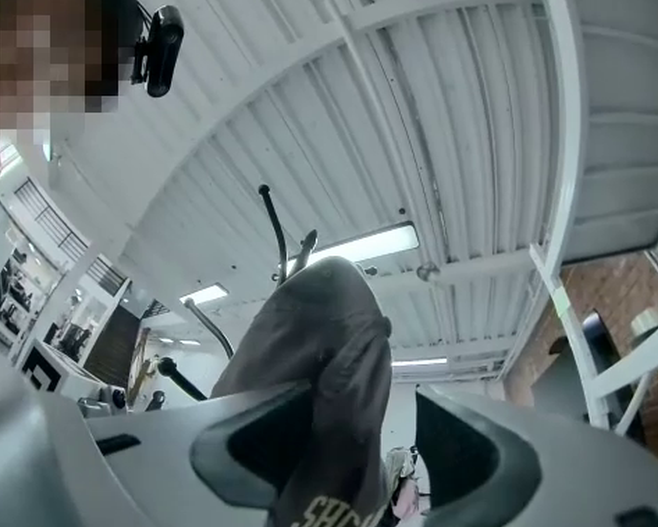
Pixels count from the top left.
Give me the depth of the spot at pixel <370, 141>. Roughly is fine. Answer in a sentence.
The spot at pixel <370, 141> lies at roughly 52 in from the camera.

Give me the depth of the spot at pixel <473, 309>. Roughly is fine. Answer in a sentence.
The spot at pixel <473, 309> lies at roughly 88 in from the camera.

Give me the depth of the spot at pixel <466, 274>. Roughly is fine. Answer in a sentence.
The spot at pixel <466, 274> lies at roughly 68 in from the camera.

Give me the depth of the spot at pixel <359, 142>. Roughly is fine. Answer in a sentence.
The spot at pixel <359, 142> lies at roughly 53 in from the camera.

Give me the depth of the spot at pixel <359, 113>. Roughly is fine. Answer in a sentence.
The spot at pixel <359, 113> lies at roughly 47 in from the camera.

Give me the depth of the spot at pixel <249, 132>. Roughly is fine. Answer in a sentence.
The spot at pixel <249, 132> lies at roughly 57 in from the camera.

